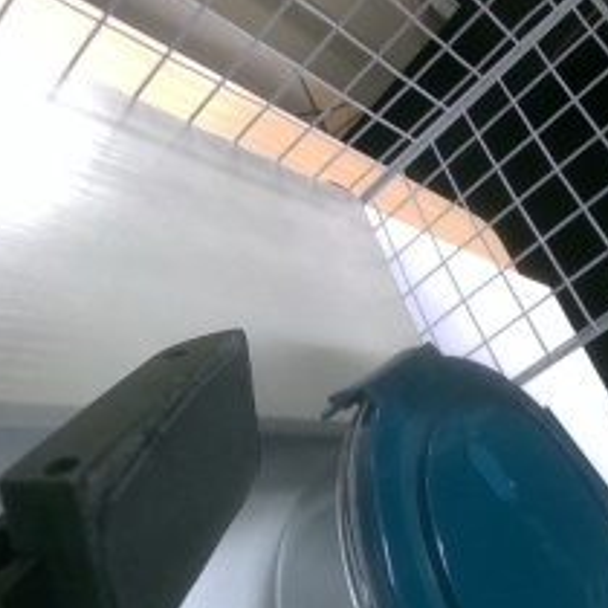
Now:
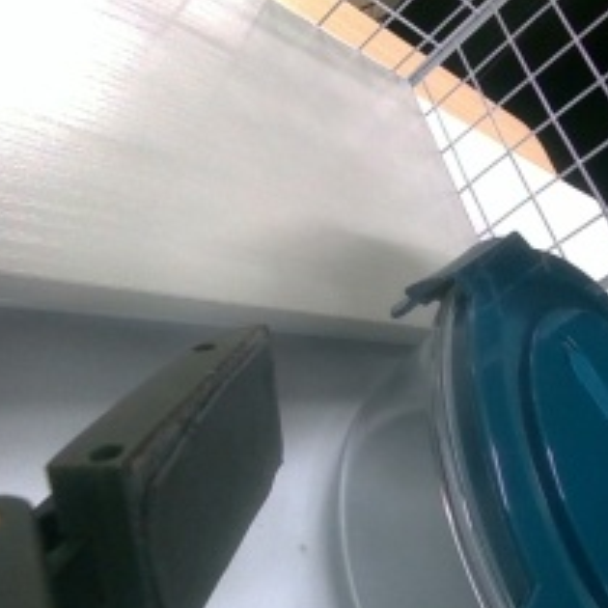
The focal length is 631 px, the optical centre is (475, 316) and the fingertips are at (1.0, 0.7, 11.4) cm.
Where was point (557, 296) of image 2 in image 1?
[462, 396]
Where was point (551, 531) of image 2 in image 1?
[436, 599]
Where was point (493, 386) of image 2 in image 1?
[389, 483]
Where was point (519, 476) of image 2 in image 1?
[407, 557]
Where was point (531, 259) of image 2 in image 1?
[441, 366]
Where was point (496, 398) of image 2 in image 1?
[391, 493]
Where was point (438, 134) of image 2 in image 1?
[385, 246]
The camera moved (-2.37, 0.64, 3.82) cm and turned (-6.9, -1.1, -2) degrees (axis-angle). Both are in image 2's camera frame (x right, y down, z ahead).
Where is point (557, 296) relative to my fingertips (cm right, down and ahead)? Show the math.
Same point in image 1: (462, 396)
Lens distortion: small
With the camera's turn undone = (462, 396) rotated by (6.9, 1.1, 2) degrees = (473, 319)
Shift in x = 473 − 557 = -84 px
Pixels from centre = 473 − 475 = -2 px
Depth = (focal length × move right − pixels from centre × move ahead) / shift = (631 × (-2.37) − (-2) × 3.82) / (-84) = (-1495.47 − (-7.64)) / (-84) = -1487.83 / (-84) = 17.7 cm
Right of the camera = (x − centre x) × depth / focal length = (557 − 475) × 17.7 / 631 = 2.3 cm
Down from the camera = (y − centre y) × depth / focal length = (296 − 316) × 17.7 / 631 = -0.6 cm
From the fingertips = (right, down, depth) − fingertips = (2.3, -0.6, 17.7) − (1.0, 0.7, 11.4) = (1.3, -1.3, 6.3) cm
Between the fingers? no
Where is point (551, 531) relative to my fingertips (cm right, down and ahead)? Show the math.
Same point in image 1: (436, 599)
Lens distortion: small
With the camera's turn undone = (436, 599) rotated by (6.9, 1.1, 2) degrees = (442, 511)
Shift in x = 442 − 551 = -109 px
Pixels from centre = 442 − 475 = -33 px
Depth = (focal length × move right − pixels from centre × move ahead) / shift = (631 × (-2.37) − (-33) × 3.82) / (-109) = (-1495.47 − (-126.06)) / (-109) = -1369.41 / (-109) = 12.6 cm
Right of the camera = (x − centre x) × depth / focal length = (551 − 475) × 12.6 / 631 = 1.5 cm
Down from the camera = (y − centre y) × depth / focal length = (531 − 316) × 12.6 / 631 = 4.3 cm
From the fingertips = (right, down, depth) − fingertips = (1.5, 4.3, 12.6) − (1.0, 0.7, 11.4) = (0.5, 3.6, 1.2) cm
Between the fingers? no
